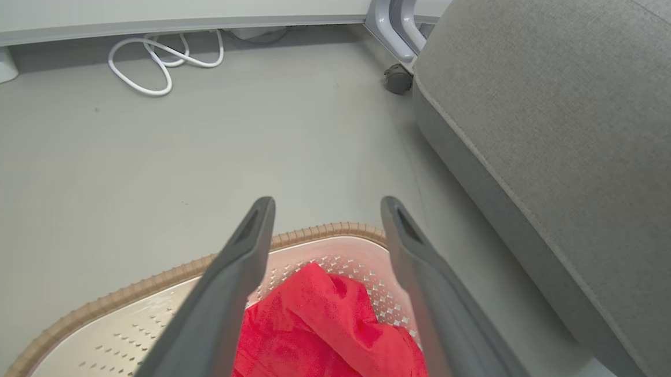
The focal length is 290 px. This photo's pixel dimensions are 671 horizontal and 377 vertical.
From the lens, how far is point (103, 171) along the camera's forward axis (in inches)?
14.80

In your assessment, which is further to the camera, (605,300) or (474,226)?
(474,226)

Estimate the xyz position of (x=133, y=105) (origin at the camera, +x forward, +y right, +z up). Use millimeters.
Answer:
(443, -321, 133)

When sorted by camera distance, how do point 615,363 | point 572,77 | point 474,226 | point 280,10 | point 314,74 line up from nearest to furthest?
point 572,77, point 615,363, point 474,226, point 280,10, point 314,74

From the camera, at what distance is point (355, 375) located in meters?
0.229

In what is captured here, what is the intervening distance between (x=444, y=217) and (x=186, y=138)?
432 millimetres

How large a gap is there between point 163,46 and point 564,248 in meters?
0.684

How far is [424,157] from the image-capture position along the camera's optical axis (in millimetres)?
540

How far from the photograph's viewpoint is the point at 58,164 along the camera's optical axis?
365 mm

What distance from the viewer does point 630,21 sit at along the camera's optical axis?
234 mm

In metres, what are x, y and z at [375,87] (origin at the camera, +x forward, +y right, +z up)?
(0.621, 0.090, 0.223)

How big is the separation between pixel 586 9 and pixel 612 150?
5.48 inches

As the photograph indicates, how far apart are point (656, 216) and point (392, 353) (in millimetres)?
266

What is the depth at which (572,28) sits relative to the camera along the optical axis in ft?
0.867

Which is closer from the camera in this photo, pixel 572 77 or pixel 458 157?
pixel 572 77

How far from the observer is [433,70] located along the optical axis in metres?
0.420

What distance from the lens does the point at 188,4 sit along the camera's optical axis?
445mm
